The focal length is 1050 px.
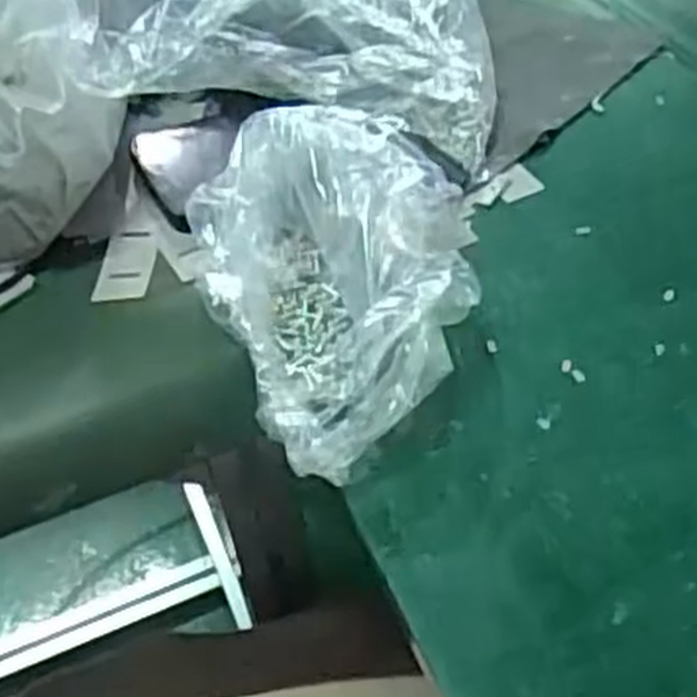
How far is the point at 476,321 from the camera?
0.452m

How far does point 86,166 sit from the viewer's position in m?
0.498

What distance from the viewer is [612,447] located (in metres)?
0.410

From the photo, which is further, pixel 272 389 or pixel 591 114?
pixel 591 114

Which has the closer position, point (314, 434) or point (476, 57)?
point (314, 434)

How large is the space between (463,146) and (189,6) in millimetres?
154

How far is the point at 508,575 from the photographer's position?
0.372 meters

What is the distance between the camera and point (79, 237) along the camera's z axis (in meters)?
0.502

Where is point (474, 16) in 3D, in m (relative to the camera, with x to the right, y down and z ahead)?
(0.074, -0.196, 0.609)

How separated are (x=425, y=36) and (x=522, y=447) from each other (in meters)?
0.288

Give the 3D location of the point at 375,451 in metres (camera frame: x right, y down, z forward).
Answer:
(0.010, 0.040, 0.414)

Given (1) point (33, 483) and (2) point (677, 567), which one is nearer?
(2) point (677, 567)

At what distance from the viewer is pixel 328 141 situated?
1.515 feet

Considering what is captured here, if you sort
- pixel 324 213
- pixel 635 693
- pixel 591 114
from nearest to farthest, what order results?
pixel 635 693 < pixel 324 213 < pixel 591 114

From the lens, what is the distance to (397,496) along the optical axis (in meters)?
0.401

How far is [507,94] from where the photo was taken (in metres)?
0.564

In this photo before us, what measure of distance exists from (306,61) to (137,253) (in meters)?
0.141

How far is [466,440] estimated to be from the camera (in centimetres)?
41.4

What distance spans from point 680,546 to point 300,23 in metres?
0.339

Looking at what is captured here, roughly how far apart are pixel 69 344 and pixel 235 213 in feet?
0.311

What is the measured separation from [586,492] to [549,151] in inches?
8.35

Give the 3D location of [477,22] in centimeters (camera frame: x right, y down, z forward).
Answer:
(7.6, -19.2, 60.7)

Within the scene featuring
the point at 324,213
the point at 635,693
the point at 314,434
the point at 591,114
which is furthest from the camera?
the point at 591,114
